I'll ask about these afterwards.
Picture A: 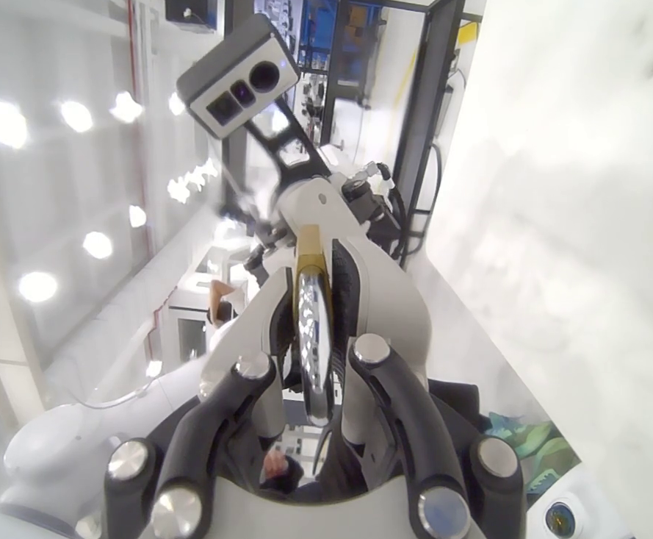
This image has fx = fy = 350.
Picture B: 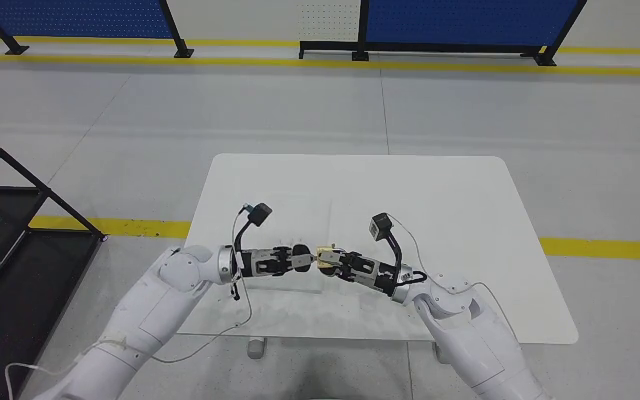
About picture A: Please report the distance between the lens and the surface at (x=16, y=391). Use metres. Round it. I'd estimate 3.5 m.
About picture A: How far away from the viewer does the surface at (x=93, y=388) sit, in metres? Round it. Around 4.0 m.
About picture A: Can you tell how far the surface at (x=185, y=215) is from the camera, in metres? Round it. Looks like 5.6 m.
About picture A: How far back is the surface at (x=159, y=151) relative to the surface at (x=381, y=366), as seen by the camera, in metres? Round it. Roughly 4.8 m farther from the camera.
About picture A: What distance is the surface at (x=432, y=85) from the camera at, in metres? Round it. The surface at (x=432, y=85) sits about 1.3 m away.
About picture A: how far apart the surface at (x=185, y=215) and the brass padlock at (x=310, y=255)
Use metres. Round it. Best guess: 6.0 m.
